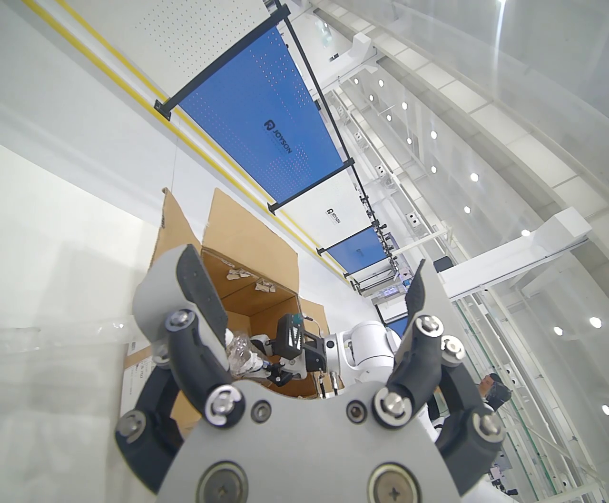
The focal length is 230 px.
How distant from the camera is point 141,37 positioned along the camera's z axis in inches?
52.37

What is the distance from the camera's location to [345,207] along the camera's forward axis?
126.04 inches

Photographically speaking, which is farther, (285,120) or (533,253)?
(533,253)

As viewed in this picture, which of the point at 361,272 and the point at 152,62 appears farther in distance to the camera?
the point at 361,272

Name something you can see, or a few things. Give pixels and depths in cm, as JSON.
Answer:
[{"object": "box", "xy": [252, 229], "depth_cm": 48.9}]

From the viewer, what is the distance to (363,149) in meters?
8.81

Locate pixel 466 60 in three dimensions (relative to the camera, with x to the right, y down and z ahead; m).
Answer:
(5.184, -6.350, 6.959)

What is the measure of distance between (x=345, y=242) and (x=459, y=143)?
23.413 ft

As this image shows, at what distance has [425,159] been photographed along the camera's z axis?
884.2 centimetres

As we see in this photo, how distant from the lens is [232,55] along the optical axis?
1.55 meters

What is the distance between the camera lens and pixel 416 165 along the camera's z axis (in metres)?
9.00

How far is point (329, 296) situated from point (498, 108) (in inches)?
324.24

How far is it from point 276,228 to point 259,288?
7.863ft

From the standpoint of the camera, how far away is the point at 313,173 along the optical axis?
2.59 metres

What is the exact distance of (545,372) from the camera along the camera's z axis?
6.26m

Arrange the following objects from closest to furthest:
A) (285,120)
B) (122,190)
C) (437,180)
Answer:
(122,190), (285,120), (437,180)

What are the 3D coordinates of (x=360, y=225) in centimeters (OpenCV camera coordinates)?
(80.8, -42.0, 362.7)

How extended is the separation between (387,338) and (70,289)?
519mm
